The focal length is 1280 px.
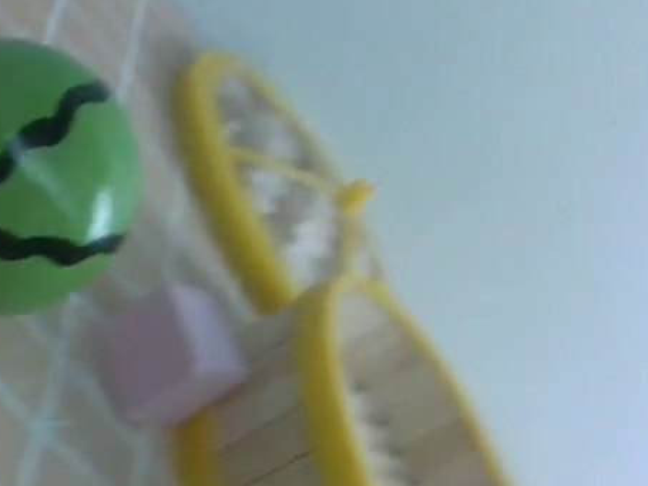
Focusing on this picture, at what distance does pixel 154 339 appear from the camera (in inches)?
17.06

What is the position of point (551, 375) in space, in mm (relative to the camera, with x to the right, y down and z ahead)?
(158, 92, 901)

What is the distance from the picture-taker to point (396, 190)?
821 millimetres

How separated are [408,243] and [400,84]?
11.1 centimetres

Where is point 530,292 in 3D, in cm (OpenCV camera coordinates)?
(13.6, 3.3, 86.4)

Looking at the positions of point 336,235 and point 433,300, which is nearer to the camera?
point 336,235

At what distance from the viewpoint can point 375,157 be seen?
80.9cm

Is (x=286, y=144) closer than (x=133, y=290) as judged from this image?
No

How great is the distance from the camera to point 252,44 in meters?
0.77

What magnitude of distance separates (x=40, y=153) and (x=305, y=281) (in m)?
0.31

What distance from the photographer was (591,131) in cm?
80.0

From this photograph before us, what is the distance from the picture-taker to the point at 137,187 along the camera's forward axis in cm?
34.5

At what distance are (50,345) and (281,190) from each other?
267 millimetres

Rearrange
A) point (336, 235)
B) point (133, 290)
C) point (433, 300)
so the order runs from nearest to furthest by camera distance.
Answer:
point (133, 290) < point (336, 235) < point (433, 300)

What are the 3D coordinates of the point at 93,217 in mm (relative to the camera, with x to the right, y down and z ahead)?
(-59, -7, 328)

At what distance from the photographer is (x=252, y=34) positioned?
763 mm

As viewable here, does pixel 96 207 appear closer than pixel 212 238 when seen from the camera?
Yes

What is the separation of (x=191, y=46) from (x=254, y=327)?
28.8 centimetres

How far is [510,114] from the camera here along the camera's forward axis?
0.79 m

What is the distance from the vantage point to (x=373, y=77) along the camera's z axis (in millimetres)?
780

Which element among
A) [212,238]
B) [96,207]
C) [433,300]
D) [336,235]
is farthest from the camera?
[433,300]

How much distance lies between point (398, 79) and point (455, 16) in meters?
0.05
